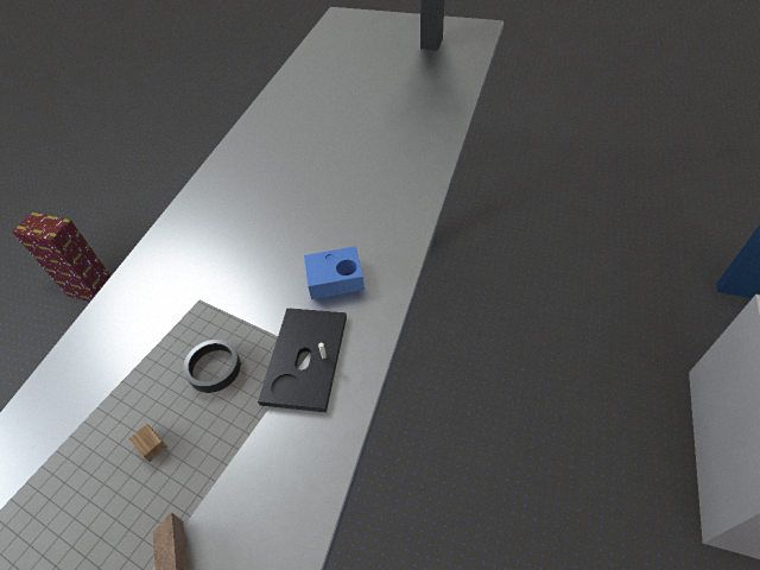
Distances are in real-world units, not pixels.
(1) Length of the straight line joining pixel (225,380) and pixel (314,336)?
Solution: Approximately 17 centimeters
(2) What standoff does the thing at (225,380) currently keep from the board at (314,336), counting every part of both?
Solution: Approximately 5 centimeters
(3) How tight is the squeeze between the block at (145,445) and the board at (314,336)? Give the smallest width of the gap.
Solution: Approximately 15 centimeters
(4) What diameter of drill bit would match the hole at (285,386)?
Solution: Approximately 5 centimeters
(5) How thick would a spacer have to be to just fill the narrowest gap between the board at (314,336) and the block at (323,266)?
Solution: Approximately 3 centimeters
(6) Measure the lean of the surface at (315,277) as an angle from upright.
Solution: Approximately 90°
